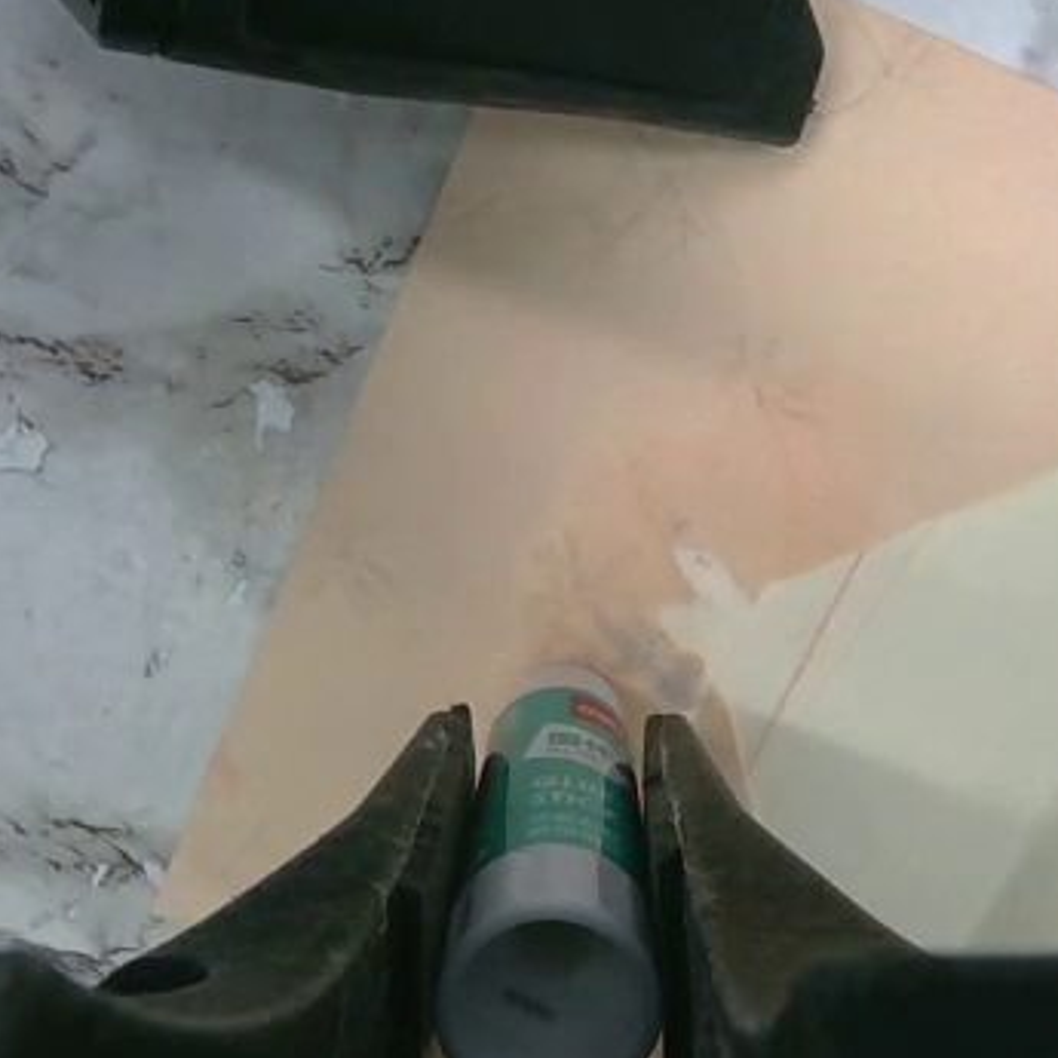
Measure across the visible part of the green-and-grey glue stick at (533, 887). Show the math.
Physical size ≈ 1.6 cm
Edge pixels: (464, 887), (639, 887)
Size in the image = 639 − 464 = 175 px
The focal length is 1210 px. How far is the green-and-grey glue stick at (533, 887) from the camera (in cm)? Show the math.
Distance from the camera = focal length × physical size / size in the image = 1210 × 1.6 / 175 = 11.1 cm
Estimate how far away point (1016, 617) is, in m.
0.164
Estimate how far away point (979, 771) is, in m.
0.169
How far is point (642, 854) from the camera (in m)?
0.118
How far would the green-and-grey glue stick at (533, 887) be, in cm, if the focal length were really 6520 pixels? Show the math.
Distance from the camera = focal length × physical size / size in the image = 6520 × 1.6 / 175 = 59.6 cm
